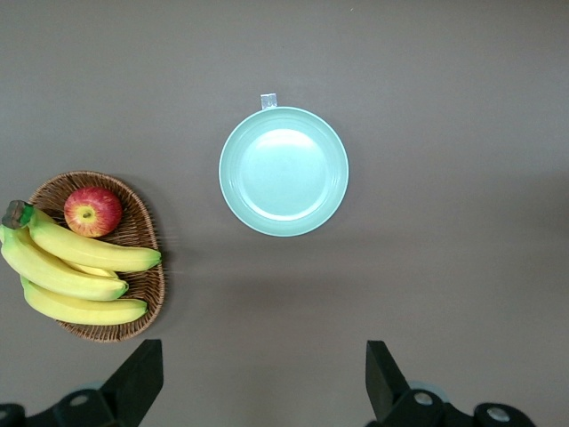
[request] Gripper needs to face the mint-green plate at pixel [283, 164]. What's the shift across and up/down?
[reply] 0.3 cm to the right, 11.2 cm up
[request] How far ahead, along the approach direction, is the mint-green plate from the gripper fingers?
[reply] 38.9 cm
